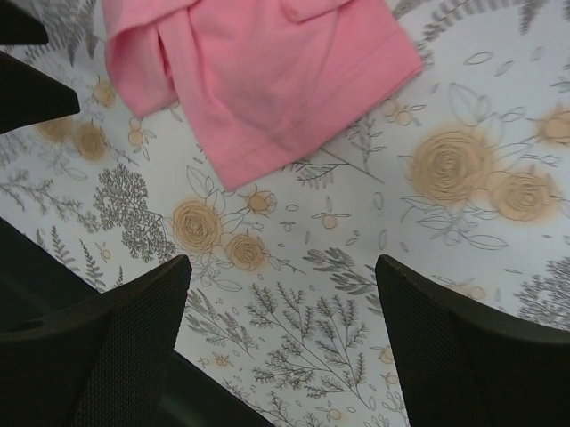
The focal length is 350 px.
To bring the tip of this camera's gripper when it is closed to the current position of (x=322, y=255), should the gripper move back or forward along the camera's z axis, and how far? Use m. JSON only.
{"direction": "forward", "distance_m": 0.082}

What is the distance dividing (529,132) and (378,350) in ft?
0.52

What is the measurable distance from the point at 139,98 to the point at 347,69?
0.14 meters

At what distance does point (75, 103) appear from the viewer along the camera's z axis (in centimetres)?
17.6

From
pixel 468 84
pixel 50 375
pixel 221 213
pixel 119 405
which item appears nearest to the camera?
pixel 50 375

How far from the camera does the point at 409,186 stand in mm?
205

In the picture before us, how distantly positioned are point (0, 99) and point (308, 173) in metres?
0.16

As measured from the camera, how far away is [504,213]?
19.4 cm

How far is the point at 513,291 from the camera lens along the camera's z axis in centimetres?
20.2

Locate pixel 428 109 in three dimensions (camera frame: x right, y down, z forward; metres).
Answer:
(0.079, -0.060, 0.193)

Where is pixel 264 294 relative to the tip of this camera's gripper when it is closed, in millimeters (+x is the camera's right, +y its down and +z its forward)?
(-13, 36, 102)

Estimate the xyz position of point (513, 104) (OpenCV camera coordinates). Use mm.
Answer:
(119, -59, 180)

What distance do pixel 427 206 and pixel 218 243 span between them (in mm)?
142

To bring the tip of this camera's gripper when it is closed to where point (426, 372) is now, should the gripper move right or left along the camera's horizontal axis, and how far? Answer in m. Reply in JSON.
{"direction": "right", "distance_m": 0.040}

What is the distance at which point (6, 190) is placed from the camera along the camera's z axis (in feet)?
0.99

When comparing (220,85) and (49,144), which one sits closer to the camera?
(220,85)

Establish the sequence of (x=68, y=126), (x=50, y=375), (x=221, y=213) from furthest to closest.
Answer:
(x=68, y=126) → (x=221, y=213) → (x=50, y=375)

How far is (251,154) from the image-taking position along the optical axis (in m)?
0.22

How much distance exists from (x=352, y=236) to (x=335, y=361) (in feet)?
0.31

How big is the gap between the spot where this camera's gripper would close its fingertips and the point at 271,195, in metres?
0.09

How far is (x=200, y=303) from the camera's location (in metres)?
0.27

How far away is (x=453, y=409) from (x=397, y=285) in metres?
0.04

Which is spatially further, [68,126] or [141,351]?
[68,126]

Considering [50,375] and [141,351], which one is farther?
[141,351]

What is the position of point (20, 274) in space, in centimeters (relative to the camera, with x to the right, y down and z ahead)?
(-24.4, 5.2, 31.9)

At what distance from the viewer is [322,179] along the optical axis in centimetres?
21.9

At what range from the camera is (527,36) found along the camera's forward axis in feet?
0.56
